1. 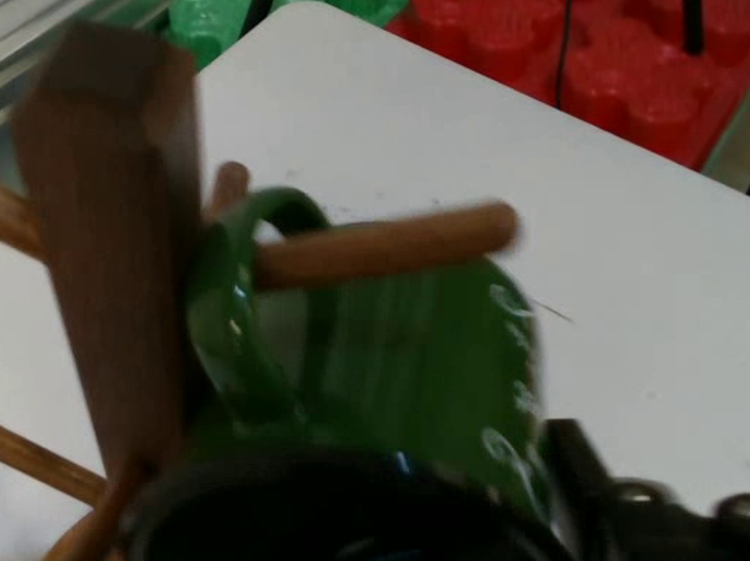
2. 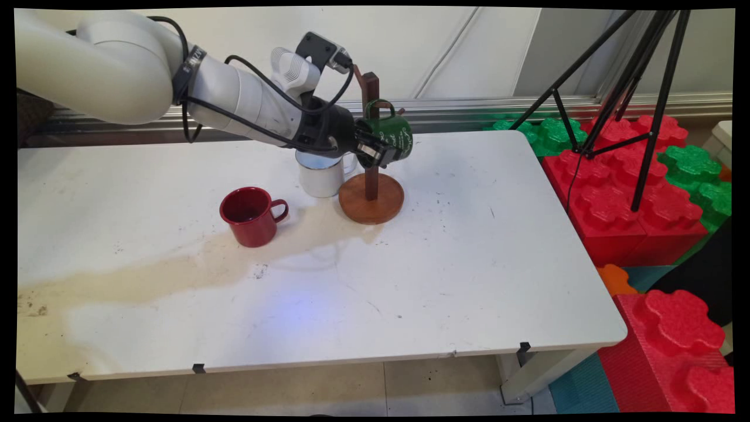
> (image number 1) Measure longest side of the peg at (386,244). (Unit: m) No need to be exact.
0.05 m
